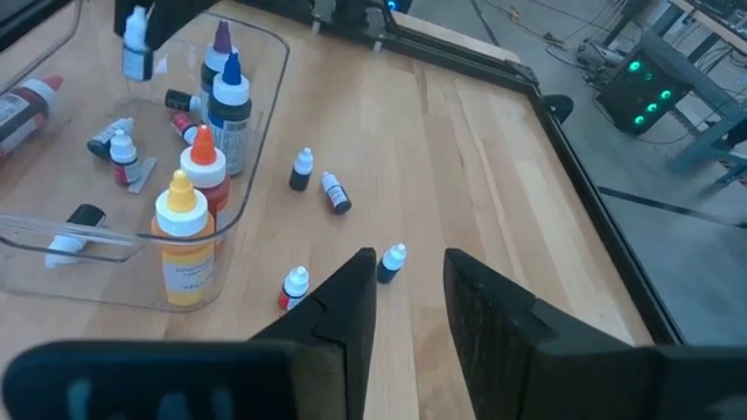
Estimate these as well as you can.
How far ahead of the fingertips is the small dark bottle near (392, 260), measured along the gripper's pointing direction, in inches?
7.4

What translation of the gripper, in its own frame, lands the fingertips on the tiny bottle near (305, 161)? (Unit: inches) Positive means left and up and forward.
+3.0, -1.1, +10.0

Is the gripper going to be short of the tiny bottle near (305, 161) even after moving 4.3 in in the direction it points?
yep

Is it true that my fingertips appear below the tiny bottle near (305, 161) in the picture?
yep

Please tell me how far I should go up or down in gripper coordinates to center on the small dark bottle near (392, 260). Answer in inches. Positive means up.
-3.8

